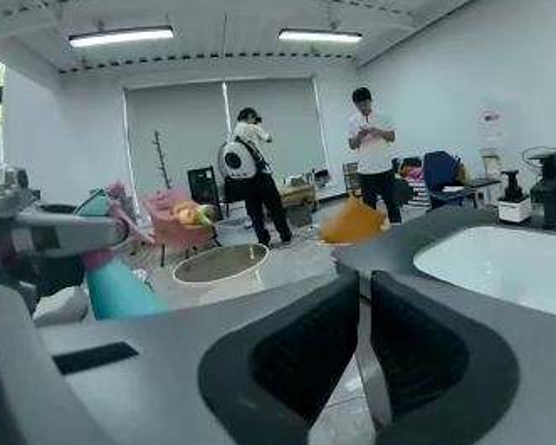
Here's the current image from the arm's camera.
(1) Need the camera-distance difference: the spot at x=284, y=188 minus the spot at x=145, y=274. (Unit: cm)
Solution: 286
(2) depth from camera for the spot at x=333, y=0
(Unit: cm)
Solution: 230
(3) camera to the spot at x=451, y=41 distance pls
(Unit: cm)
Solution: 227
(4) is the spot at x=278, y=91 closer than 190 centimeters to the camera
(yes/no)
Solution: No.
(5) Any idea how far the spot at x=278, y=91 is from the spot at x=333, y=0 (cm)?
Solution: 216
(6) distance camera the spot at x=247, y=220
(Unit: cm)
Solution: 382
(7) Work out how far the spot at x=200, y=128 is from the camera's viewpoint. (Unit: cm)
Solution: 434
